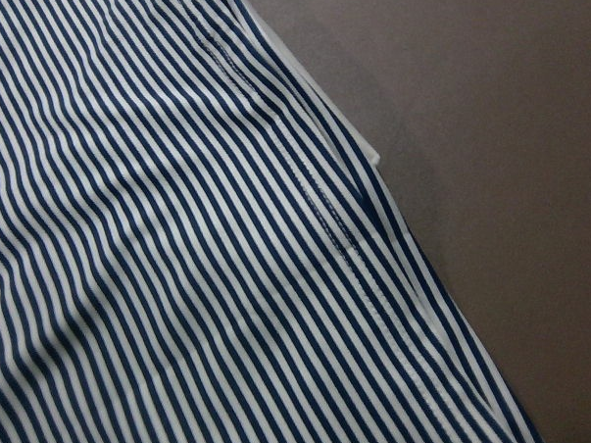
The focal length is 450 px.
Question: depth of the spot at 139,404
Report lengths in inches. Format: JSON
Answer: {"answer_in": 7.6}

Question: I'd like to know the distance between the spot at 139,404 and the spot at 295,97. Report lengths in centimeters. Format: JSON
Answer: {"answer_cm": 16.0}

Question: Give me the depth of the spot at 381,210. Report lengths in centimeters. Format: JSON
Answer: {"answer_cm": 20.9}

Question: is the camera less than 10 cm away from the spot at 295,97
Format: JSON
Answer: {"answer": false}

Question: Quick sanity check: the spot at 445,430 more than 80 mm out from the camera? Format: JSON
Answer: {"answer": true}

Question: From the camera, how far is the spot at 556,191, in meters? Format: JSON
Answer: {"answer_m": 0.207}

